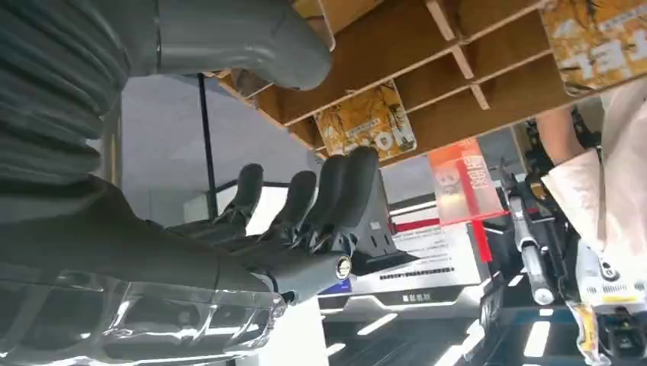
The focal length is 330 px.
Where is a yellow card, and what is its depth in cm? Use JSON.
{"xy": [367, 123], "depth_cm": 18.9}
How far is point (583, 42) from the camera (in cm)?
13.5
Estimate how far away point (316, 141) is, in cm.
21.2
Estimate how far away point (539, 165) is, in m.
1.91
